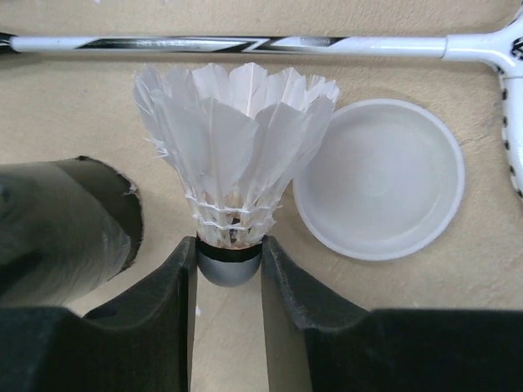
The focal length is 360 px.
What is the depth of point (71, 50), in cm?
17.0
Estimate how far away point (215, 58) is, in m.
0.167
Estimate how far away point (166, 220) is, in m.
0.186
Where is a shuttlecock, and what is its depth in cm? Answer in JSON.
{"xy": [236, 123], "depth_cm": 10.0}
